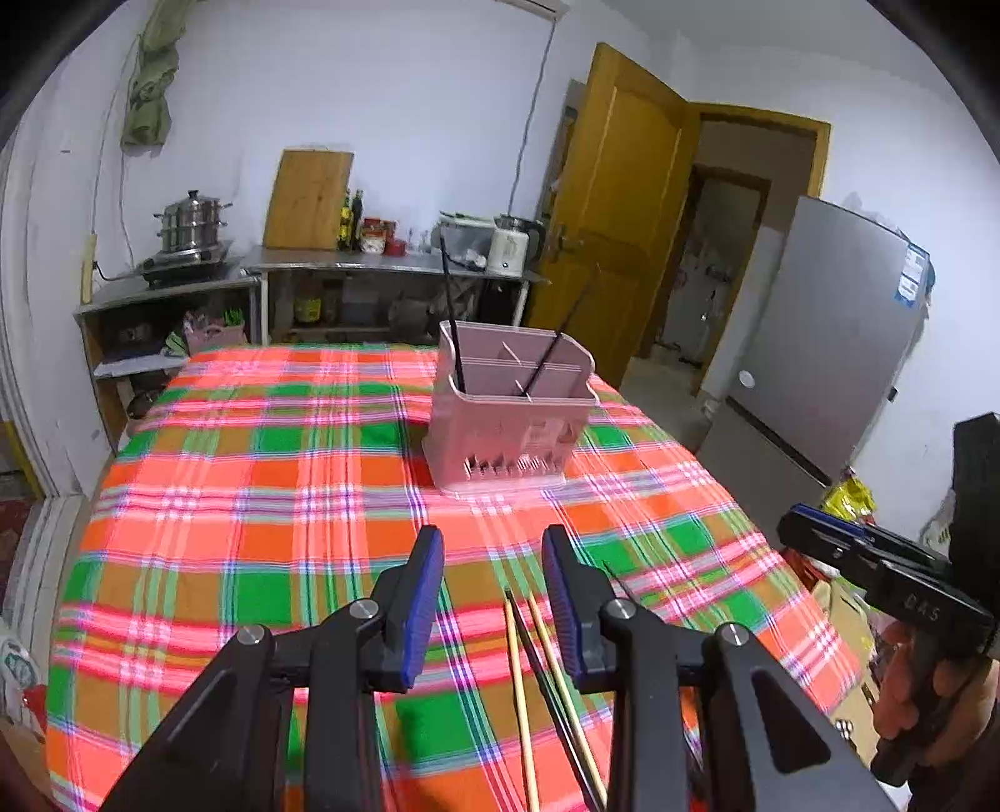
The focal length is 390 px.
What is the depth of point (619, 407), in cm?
60.2
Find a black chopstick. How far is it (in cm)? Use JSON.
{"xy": [557, 711], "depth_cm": 21.2}
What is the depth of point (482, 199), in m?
1.61
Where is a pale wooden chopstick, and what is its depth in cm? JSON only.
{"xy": [508, 613], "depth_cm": 27.6}
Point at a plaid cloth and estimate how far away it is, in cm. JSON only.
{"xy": [272, 483], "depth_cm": 32.0}
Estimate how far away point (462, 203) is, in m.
1.59
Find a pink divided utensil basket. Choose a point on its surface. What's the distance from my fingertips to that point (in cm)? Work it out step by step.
Where the fingertips would meet: pixel (495, 537), depth: about 13.1 cm
Pink divided utensil basket: pixel (491, 438), depth: about 35.1 cm
Ahead = object depth - fingertip depth = 35.1 - 13.1 = 22.0 cm
Right of the fingertips: about -0.4 cm
Down from the fingertips: about -3.4 cm
Total distance = sqrt(ahead^2 + right^2 + down^2) = sqrt(22.0^2 + (-0.4)^2 + (-3.4)^2) = 22.3 cm
